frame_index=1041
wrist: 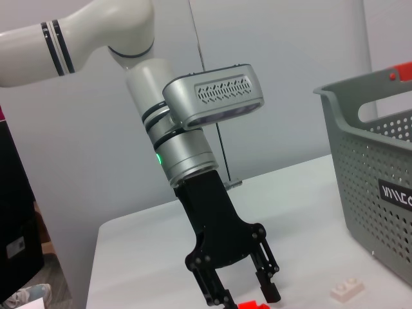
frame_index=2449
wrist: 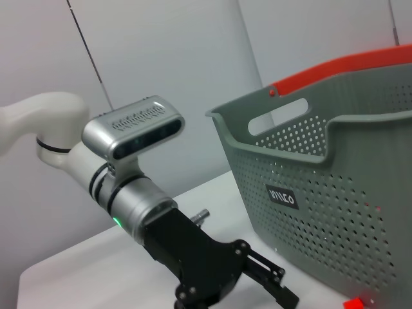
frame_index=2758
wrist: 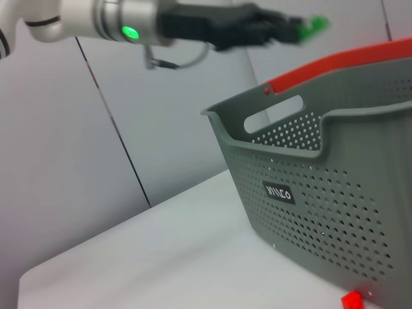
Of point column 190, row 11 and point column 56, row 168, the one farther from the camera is point column 56, row 168.
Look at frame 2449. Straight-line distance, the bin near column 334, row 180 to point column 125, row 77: 61 cm.
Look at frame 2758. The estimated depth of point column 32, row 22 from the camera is 51 cm.
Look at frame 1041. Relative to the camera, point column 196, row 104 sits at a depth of 38 cm.
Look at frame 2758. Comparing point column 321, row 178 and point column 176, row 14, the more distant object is point column 176, row 14.
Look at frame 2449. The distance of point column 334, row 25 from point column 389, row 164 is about 45 cm.
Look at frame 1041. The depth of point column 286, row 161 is 88 cm.
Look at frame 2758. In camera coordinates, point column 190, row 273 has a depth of 54 cm.
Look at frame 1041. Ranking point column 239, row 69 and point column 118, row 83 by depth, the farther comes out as point column 118, row 83.
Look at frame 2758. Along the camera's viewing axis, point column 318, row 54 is 70 cm out.
